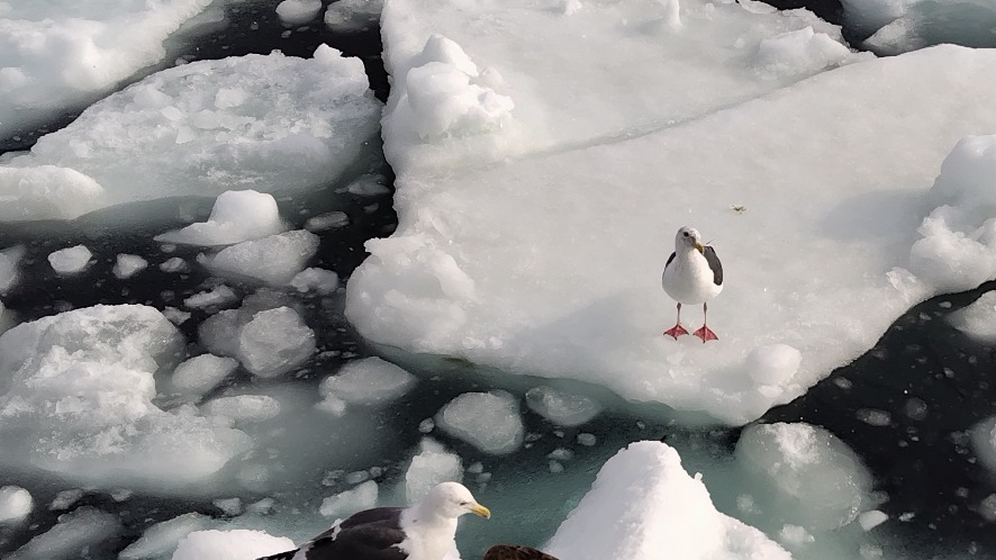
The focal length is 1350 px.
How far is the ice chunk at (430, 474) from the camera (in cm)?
440.2
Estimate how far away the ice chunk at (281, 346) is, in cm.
500.0
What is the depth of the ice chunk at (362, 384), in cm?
479.7
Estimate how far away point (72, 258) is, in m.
5.492
